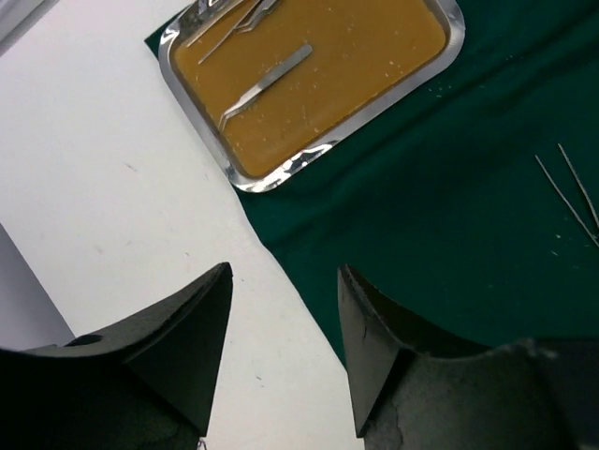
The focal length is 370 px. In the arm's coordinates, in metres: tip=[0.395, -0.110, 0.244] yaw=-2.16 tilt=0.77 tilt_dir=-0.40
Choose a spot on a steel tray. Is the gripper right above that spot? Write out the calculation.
Steel tray: at (374, 112)
Spot straight below the gripper: (336, 218)
Offset right in the picture: about 0.034 m
Offset up in the picture: about 0.100 m
Picture right, in the arm's axes = (cos(yaw), sin(yaw)) = (cos(-2.16), sin(-2.16)) = (-0.556, -0.831)
Picture up, in the arm's axes = (-sin(yaw), cos(yaw)) = (0.831, -0.556)
Move = offset right * picture right + offset up * picture up = 0.034 * (-0.556, -0.831) + 0.100 * (0.831, -0.556) = (0.064, -0.084) m
New position = tip + move = (0.395, -0.110) + (0.064, -0.084) = (0.459, -0.194) m
Length of the move = sqrt(0.064^2 + (-0.084)^2) = 0.106 m
Lined up (within 0.02 m)? 0.106 >= 0.02, so no
